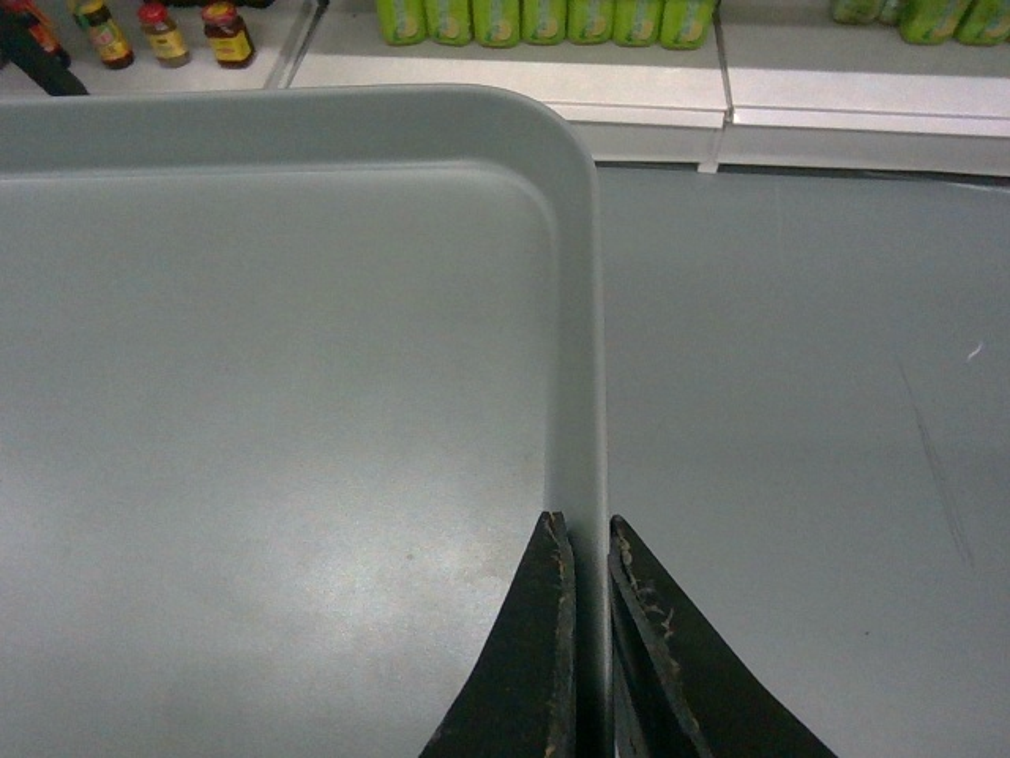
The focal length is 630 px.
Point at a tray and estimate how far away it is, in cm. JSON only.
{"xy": [303, 362], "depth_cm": 12.5}
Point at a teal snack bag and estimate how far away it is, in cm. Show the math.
Position in the image: (633, 35)
Endpoints: (613, 22), (658, 22)
Span in pixels = 658 - 613 = 45 px
Actual span ≈ 9.2 cm
Distance = focal length * actual span / span in pixels = 630 * 9.2 / 45 = 128.8 cm
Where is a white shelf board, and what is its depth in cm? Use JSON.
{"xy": [278, 27], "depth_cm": 139.8}
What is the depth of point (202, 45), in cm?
135.8
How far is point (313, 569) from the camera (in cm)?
10.4
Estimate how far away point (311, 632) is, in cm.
10.0
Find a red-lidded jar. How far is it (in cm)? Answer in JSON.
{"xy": [226, 30], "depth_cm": 124.2}
